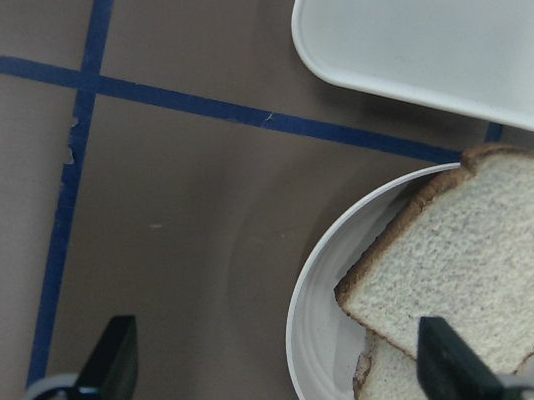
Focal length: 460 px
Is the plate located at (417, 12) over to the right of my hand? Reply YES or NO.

YES

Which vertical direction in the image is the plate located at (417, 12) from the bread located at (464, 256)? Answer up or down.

Up

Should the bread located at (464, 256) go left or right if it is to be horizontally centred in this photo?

Left

